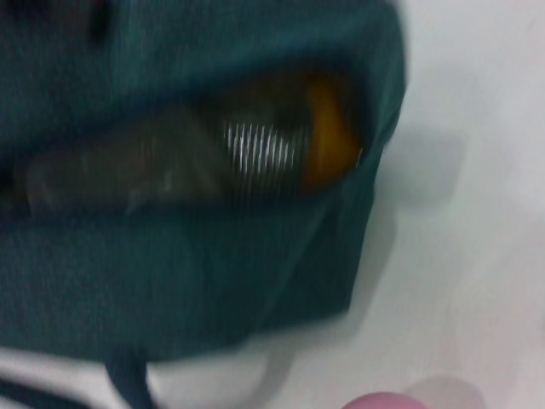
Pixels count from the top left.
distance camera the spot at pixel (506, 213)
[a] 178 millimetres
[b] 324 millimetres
b
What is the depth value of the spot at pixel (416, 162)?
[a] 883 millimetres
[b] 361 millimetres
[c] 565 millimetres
b
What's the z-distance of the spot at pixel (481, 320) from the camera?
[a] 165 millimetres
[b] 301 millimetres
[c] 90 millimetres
b
